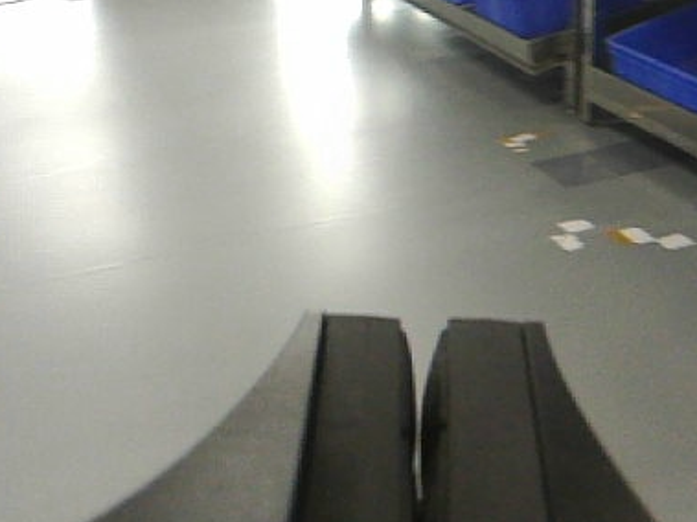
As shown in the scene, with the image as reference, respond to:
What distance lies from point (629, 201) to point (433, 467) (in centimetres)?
212.9

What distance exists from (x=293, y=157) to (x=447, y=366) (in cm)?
240.0

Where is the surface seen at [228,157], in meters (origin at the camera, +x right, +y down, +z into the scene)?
(-0.330, -0.289, 2.513)

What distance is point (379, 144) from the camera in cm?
252.7

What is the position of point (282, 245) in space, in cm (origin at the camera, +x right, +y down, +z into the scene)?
(-14.6, -3.6, 204.2)

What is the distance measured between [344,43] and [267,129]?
86.7 centimetres

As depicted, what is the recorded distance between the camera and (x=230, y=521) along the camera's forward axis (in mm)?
83

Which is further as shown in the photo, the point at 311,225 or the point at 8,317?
the point at 311,225

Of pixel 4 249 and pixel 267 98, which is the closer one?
pixel 4 249

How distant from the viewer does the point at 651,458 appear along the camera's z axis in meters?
1.38

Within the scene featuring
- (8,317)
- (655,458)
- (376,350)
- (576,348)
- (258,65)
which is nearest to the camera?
(376,350)

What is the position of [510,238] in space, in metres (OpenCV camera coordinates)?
(0.363, -0.051, 2.003)

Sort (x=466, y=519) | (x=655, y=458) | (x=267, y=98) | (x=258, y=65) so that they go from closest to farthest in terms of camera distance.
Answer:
1. (x=466, y=519)
2. (x=655, y=458)
3. (x=267, y=98)
4. (x=258, y=65)

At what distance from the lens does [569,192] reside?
2.17m

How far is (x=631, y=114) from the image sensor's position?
7.878 feet

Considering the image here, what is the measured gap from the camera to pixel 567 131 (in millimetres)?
2484

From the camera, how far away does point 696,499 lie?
4.271ft

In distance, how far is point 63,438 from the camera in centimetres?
153.3

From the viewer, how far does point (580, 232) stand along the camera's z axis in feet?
6.55

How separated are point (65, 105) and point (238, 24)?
3.274 feet

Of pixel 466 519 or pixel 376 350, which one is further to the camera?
pixel 376 350

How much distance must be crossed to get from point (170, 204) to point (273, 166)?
0.31 meters

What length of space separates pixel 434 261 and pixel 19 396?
0.84 meters
